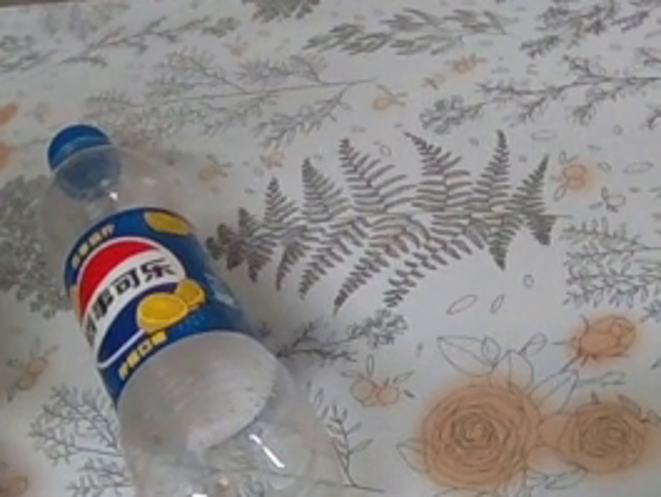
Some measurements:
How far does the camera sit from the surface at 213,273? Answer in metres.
Its depth is about 0.355 m.
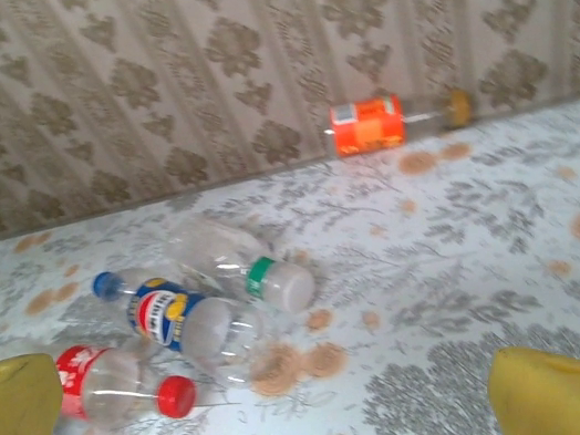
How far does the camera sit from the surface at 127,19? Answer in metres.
Its depth is about 0.473 m.
